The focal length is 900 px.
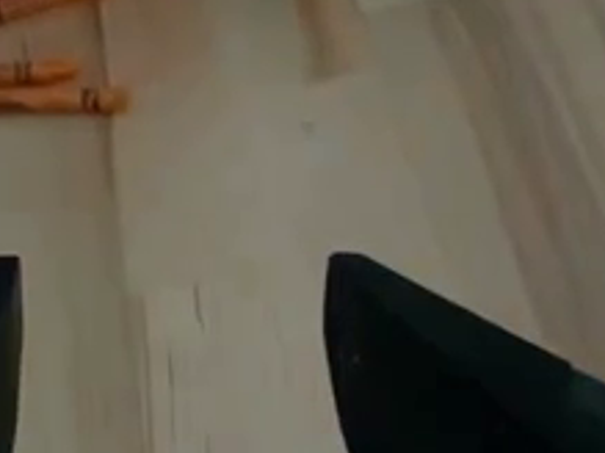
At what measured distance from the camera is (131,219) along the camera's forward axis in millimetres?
288

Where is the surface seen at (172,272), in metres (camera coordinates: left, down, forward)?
(0.041, 0.014, 0.278)

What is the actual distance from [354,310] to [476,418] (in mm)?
24

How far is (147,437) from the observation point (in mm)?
254

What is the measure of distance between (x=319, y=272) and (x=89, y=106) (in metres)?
0.100

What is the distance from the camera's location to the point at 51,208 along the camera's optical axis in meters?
0.291

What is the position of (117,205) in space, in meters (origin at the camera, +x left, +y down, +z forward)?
(0.061, -0.006, 0.290)

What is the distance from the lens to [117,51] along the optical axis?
323mm

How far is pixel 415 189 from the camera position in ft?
0.944

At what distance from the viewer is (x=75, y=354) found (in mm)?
267

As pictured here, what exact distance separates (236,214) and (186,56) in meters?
0.068

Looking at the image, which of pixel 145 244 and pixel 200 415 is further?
pixel 145 244

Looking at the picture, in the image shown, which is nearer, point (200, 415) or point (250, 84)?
point (200, 415)

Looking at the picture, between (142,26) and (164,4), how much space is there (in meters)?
0.013

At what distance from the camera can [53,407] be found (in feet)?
0.849

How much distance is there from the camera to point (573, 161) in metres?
0.290

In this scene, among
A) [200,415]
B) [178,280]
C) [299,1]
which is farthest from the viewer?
[299,1]

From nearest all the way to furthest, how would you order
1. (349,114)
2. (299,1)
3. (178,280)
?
(178,280) < (349,114) < (299,1)

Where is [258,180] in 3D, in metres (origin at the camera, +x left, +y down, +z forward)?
(0.015, -0.015, 0.292)

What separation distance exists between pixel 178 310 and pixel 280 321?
0.099 ft

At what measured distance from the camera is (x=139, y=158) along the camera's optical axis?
0.299m

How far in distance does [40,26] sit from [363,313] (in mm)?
271
